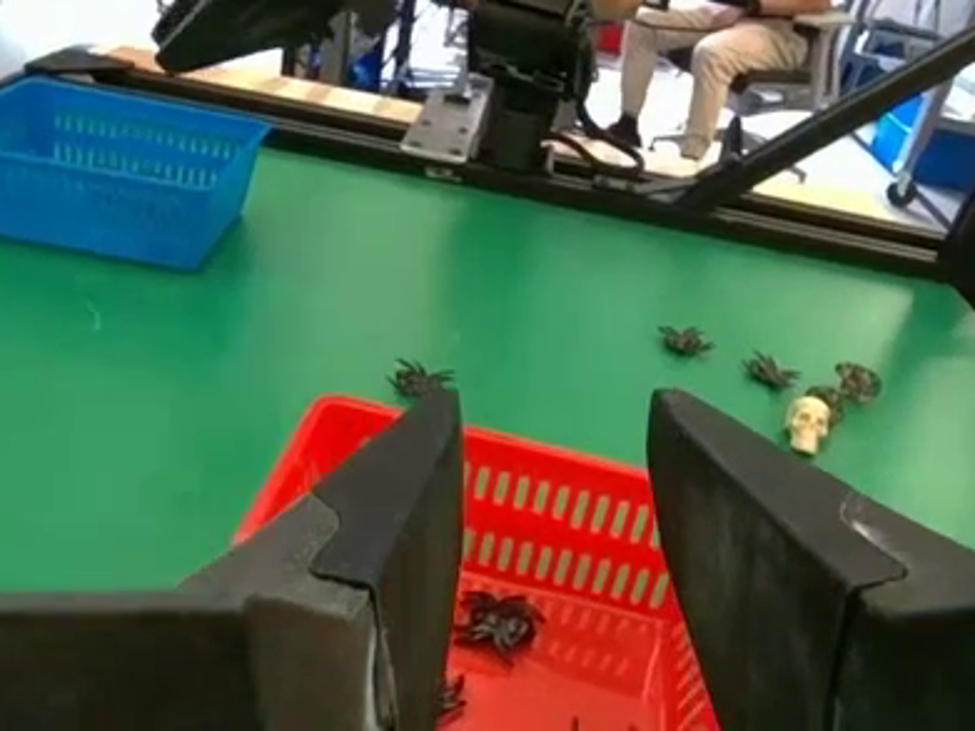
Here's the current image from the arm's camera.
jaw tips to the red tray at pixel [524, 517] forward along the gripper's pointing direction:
14.4 cm.
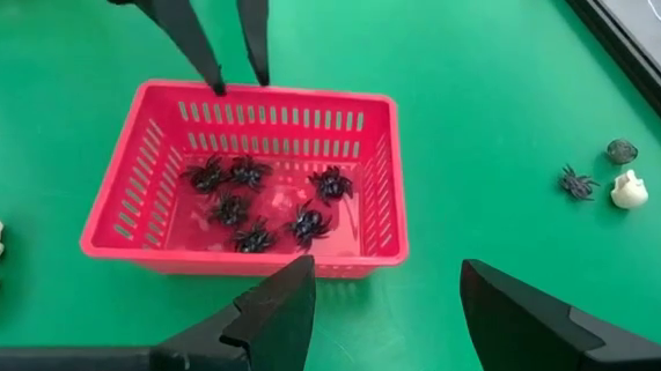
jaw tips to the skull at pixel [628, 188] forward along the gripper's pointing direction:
17.3 cm.
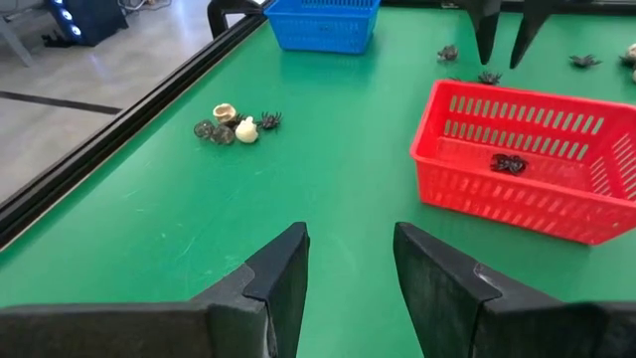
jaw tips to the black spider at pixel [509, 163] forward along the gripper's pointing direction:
16.9 cm.
